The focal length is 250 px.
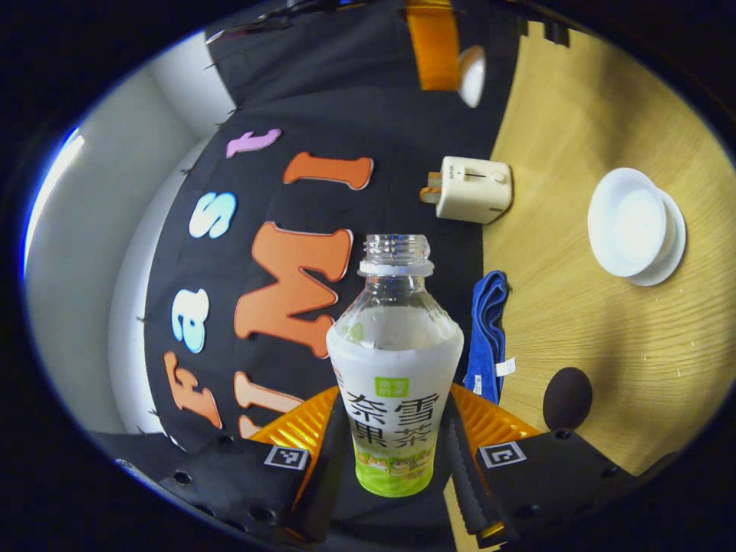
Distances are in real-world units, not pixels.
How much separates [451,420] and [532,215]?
0.395m

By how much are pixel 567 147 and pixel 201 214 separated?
3.574 ft

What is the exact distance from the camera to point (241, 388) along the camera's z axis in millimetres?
564

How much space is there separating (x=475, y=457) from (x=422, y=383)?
0.041 m

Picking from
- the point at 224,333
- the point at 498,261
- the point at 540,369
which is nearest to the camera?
the point at 540,369

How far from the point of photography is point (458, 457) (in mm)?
63

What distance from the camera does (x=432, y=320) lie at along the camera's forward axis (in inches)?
3.57

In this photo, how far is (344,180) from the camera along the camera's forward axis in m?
0.696

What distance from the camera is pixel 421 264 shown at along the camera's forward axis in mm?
92

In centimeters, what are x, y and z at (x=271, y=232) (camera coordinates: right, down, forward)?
(-28.5, -14.4, 67.3)

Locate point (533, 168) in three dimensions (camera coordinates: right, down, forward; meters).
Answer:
(0.296, -0.228, 0.330)

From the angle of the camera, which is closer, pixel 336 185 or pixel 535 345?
pixel 535 345

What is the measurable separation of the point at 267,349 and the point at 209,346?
25.1 centimetres

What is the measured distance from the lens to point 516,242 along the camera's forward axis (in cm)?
39.5

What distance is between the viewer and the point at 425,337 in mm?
85

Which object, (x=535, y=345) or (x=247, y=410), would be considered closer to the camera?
(x=535, y=345)

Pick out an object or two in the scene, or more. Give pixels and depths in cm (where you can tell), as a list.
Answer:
- uncapped water bottle (395,360)
- coaster (567,397): 16.2 cm

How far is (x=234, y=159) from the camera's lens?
0.781 m
